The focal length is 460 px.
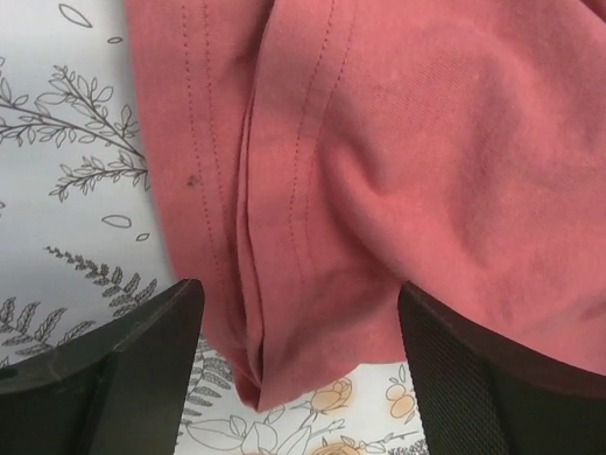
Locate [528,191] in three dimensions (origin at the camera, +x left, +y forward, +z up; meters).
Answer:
(-0.071, 0.144, 0.011)

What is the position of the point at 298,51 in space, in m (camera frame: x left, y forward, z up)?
(0.001, 0.122, 0.046)

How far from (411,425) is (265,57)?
17.7cm

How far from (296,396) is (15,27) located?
0.147 m

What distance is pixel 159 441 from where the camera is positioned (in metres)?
0.106

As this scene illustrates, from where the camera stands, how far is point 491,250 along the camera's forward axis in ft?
0.494

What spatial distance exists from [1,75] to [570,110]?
0.533ft

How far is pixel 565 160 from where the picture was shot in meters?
0.139

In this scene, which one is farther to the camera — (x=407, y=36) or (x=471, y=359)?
(x=407, y=36)

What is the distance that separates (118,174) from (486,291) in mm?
125

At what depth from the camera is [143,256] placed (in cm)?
15.0

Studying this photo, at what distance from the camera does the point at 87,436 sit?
72mm

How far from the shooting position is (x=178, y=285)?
139 mm

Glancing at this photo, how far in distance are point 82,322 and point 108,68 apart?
0.081 meters

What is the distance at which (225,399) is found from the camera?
0.176 m

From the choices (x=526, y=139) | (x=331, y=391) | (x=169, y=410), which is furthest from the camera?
(x=331, y=391)

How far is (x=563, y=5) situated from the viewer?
0.424ft

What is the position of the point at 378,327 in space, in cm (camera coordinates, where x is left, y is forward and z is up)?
(-2.9, 17.7, -3.9)

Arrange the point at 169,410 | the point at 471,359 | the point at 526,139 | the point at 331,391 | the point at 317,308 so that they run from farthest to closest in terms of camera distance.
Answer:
1. the point at 331,391
2. the point at 317,308
3. the point at 526,139
4. the point at 169,410
5. the point at 471,359

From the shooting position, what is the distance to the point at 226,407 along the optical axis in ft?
0.582

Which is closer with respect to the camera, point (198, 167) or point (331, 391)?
point (198, 167)

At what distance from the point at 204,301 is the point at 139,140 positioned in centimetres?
5.6

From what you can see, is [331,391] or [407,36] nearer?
[407,36]
